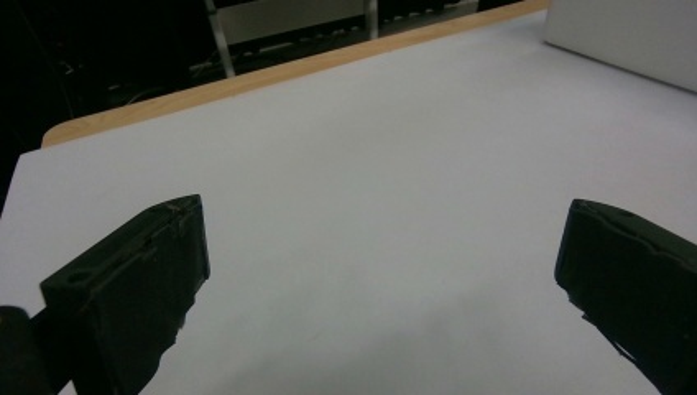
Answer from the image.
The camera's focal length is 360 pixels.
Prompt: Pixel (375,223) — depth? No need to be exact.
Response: 0.24 m

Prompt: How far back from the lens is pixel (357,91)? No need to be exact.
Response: 0.37 m

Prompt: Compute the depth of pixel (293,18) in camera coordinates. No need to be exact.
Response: 1.65 m

